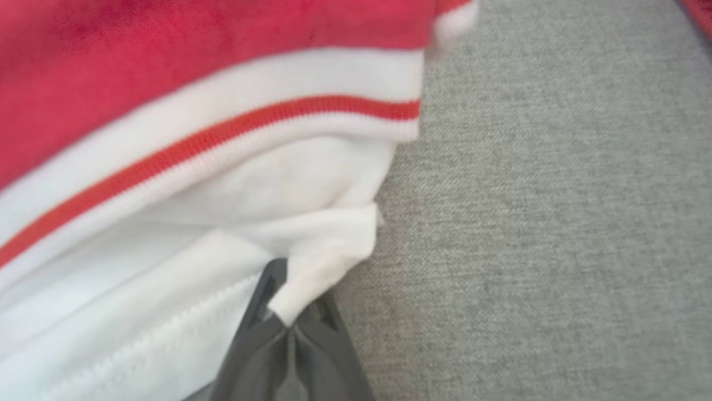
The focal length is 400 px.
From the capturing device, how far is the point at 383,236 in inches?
4.22

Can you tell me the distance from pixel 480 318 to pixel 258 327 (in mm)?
56

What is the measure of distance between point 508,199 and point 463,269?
0.94 inches

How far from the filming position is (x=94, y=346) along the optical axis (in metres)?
0.08

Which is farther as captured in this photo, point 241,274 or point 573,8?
point 573,8

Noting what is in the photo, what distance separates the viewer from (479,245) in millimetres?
107

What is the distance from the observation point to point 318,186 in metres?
0.10

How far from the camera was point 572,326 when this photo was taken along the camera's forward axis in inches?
3.90

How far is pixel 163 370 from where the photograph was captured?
0.08 meters

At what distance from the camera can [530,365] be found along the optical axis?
9.5 cm

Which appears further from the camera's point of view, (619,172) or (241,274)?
(619,172)

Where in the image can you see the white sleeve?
[321,262]

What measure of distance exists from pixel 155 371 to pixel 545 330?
0.10 meters

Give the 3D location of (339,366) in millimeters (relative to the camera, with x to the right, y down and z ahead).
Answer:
(-3, 30, 68)

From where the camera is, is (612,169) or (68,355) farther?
(612,169)

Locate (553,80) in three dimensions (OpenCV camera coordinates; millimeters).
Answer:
(59, -36, 133)

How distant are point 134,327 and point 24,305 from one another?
2.8 cm

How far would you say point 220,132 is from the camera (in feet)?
0.27
